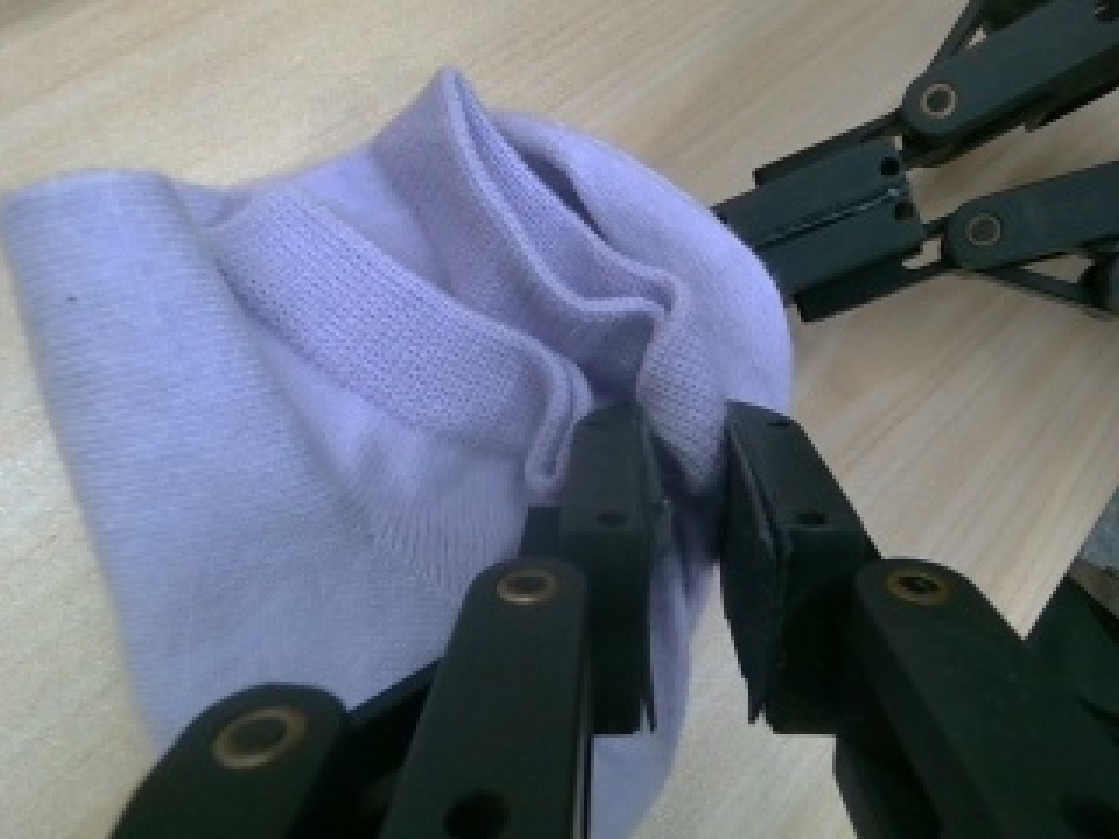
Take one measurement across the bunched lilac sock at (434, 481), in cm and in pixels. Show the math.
Actual span ≈ 8.6 cm
Edge pixels: (106, 573), (790, 383)
Apparent span = √((790 - 106)² + (573 - 383)²) = 710 px
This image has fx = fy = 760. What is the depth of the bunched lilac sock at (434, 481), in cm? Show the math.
Depth = focal length × actual span / apparent span = 760 × 8.6 / 710 = 9.2 cm
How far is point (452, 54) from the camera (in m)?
0.134
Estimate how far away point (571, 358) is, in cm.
9.8
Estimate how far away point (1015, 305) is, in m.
0.183
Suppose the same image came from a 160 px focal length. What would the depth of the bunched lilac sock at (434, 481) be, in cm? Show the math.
Depth = focal length × actual span / apparent span = 160 × 8.6 / 710 = 1.9 cm
